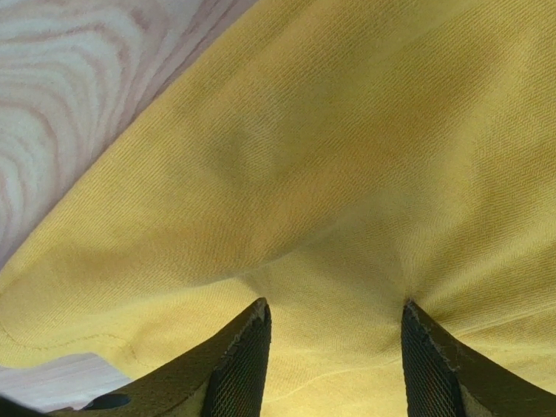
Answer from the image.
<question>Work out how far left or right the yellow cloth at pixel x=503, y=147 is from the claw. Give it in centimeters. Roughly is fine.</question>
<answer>Right by 4 cm</answer>
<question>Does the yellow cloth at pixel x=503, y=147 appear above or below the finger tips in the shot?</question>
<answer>Above</answer>
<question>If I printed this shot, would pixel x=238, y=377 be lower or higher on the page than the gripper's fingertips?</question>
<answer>Lower</answer>
